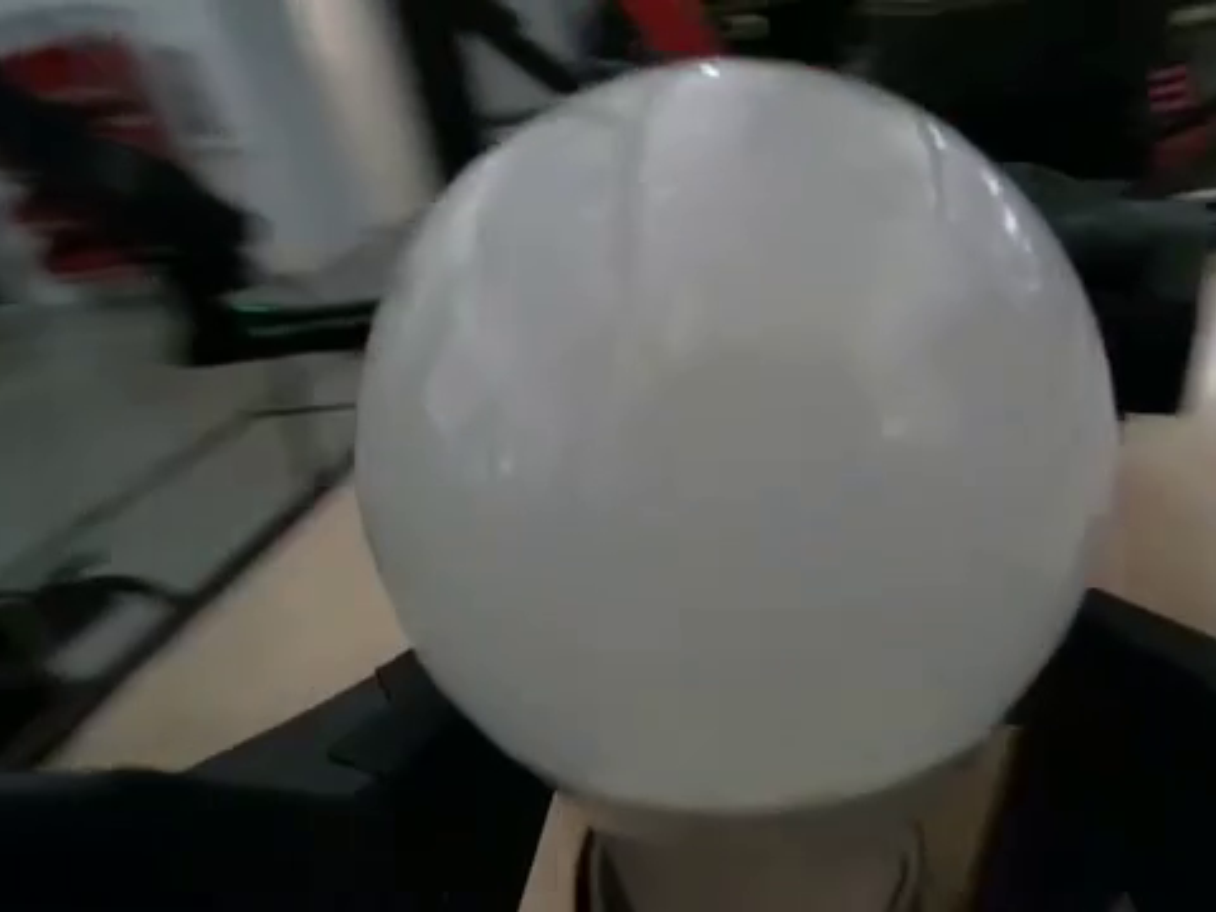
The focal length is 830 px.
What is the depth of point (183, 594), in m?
0.328
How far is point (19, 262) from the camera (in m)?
4.110
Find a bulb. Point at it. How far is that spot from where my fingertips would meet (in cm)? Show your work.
Where the fingertips would meet: pixel (805, 600), depth ≈ 10.9 cm
Bulb: pixel (738, 404), depth ≈ 5.9 cm
Ahead = object depth - fingertip depth = 5.9 - 10.9 = -5.0 cm
Right of the fingertips ≈ -1.0 cm
Down from the fingertips ≈ -2.2 cm
Distance = √(ahead² + right² + down²) = √((-5.0)² + (-1.0)² + (-2.2)²) = 5.6 cm
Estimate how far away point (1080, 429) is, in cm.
6.5
